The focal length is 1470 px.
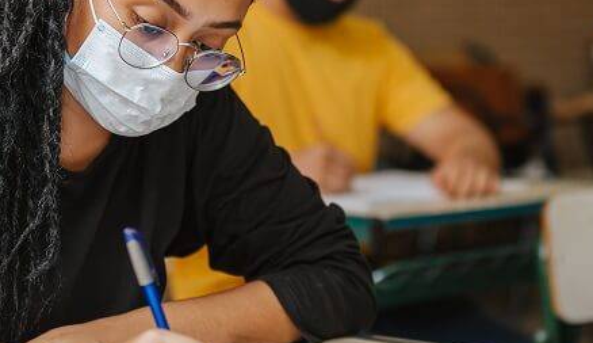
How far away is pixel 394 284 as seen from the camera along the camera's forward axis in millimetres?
2870

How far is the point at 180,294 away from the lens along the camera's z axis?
2628 millimetres

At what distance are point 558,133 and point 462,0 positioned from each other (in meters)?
0.92

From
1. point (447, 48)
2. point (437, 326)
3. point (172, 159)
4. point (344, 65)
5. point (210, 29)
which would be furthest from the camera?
point (447, 48)

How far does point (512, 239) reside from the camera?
609cm

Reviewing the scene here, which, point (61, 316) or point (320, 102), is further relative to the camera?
point (320, 102)

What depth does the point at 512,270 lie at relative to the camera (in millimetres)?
3317

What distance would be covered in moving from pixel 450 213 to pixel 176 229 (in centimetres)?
139

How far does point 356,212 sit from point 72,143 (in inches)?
54.9

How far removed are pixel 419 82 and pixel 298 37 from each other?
1.25ft

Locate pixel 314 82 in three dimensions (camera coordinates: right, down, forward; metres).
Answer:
(0.04, -0.21, 3.40)

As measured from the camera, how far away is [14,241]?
1519 mm

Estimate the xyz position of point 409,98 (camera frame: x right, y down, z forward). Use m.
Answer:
(0.28, -0.18, 3.60)

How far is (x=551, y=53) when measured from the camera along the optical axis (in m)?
6.82

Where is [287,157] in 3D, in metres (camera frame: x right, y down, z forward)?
(-0.01, -0.02, 1.86)

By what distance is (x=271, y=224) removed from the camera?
1.80 m

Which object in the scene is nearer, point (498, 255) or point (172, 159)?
point (172, 159)

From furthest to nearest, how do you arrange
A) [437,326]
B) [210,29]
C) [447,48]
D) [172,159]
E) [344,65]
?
[447,48]
[344,65]
[437,326]
[172,159]
[210,29]

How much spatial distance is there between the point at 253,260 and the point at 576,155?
5.35 m

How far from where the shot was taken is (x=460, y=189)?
3252 mm

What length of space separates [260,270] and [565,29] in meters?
5.27

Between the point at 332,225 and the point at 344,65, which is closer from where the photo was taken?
the point at 332,225

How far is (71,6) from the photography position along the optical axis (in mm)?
1489
